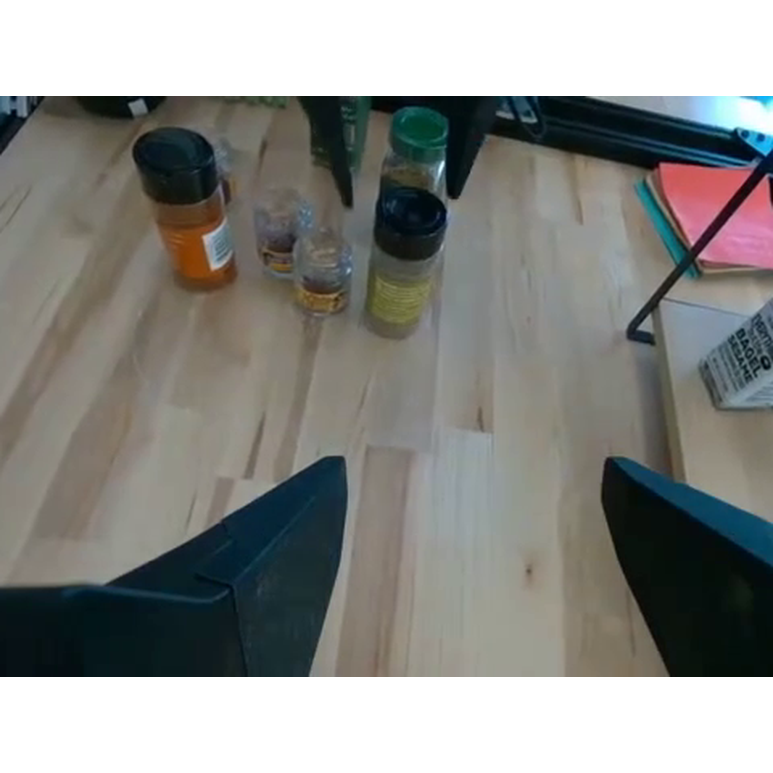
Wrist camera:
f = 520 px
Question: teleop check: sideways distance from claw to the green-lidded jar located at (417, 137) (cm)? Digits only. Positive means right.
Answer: -1.8

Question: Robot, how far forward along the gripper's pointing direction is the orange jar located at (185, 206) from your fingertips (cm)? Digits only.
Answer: 23.4

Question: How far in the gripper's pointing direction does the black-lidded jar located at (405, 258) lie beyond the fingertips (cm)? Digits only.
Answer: 22.9

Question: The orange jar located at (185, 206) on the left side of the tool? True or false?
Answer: True.

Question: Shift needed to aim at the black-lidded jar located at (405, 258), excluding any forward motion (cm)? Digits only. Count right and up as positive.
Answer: -2.5, 2.0

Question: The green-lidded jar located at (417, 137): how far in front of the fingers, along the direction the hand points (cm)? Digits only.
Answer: 28.4

